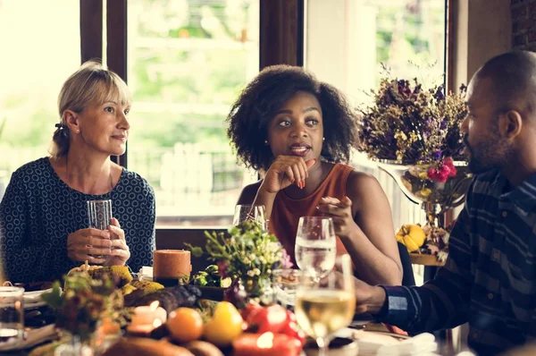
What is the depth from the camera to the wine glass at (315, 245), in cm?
169.9
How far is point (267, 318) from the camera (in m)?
1.374
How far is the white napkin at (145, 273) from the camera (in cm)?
226.6
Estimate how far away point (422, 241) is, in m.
3.207
